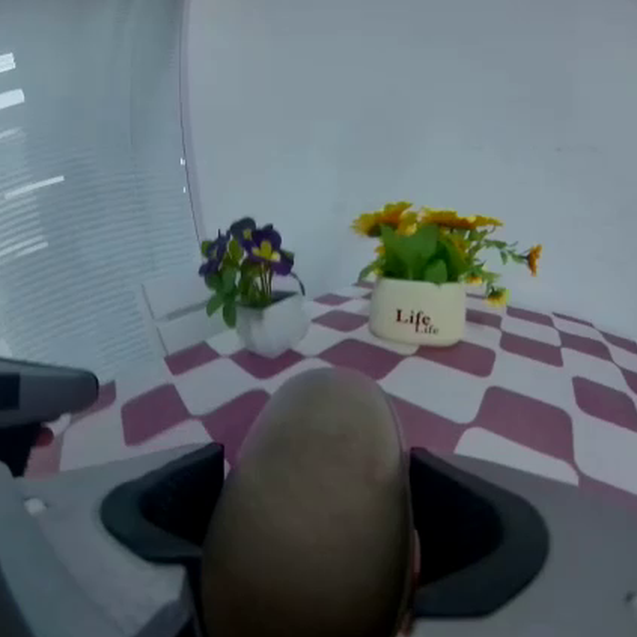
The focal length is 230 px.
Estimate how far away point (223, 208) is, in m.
0.654
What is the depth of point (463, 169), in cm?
32.2
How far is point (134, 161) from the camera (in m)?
0.432
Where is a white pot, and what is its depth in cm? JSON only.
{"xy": [422, 297], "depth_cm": 22.6}
